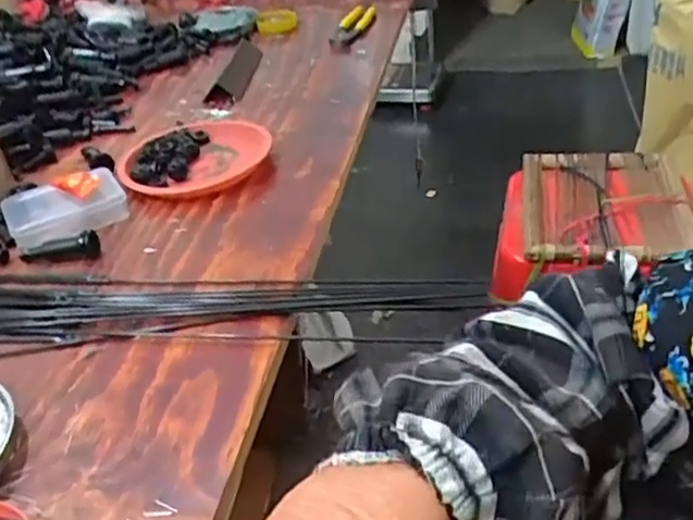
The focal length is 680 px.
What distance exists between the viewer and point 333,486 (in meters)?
0.222

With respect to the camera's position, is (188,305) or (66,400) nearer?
(66,400)

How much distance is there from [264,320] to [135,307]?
0.107 meters

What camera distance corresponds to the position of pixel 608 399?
10.37 inches

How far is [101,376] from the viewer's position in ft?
1.534

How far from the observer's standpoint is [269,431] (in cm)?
134.9

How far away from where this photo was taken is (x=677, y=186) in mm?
1203

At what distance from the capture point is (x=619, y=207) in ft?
3.416

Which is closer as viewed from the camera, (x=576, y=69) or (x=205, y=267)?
(x=205, y=267)

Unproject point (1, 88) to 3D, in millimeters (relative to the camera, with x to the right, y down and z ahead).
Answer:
(-409, -203, 806)

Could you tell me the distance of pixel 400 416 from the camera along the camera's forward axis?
240 millimetres

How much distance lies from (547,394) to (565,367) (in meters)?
0.018

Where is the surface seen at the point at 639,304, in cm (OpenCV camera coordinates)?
(13.1, 2.0, 30.4)

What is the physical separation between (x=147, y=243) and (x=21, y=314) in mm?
124

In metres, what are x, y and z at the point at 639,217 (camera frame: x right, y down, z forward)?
(0.450, -0.066, 1.048)

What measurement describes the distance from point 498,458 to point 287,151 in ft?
1.763

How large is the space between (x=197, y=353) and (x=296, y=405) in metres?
0.926

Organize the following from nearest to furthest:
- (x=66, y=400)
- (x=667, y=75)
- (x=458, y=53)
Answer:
(x=66, y=400), (x=667, y=75), (x=458, y=53)

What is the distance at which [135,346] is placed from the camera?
48.9 centimetres

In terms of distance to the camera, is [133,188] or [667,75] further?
[667,75]

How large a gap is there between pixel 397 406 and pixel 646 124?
62.52 inches

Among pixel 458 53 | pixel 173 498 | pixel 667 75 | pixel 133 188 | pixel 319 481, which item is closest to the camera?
pixel 319 481

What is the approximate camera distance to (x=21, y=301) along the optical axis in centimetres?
53.2
